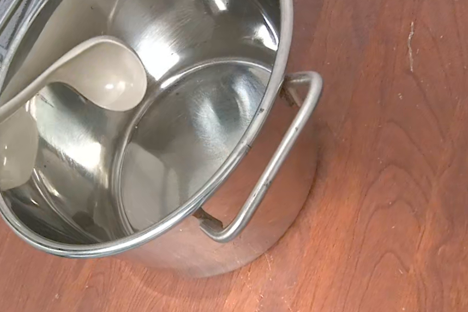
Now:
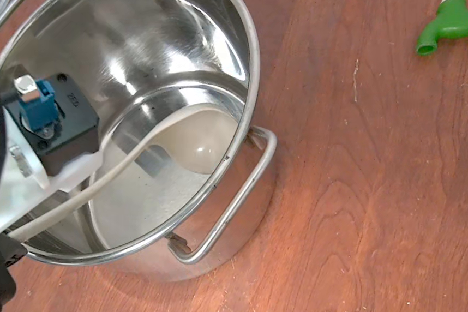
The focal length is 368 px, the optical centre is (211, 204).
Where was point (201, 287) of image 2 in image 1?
[234, 288]
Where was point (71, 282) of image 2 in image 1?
[98, 284]
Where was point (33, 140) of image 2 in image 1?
moved
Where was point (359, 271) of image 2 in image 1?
[421, 272]
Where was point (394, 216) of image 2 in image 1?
[464, 204]
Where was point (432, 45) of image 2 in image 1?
out of view
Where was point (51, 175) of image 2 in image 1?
moved
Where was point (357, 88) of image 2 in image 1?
[412, 55]
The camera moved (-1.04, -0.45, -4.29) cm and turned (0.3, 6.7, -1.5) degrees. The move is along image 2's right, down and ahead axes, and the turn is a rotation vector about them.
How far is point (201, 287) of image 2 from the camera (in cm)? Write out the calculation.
Match in image 1: (234, 288)
Lens distortion: small, but non-square pixels can throw off triangulation
Depth by eye ≈ 40.2 cm
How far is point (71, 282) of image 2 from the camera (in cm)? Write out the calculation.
Match in image 1: (98, 284)
Lens distortion: small, but non-square pixels can throw off triangulation
Depth by eye ≈ 45.0 cm
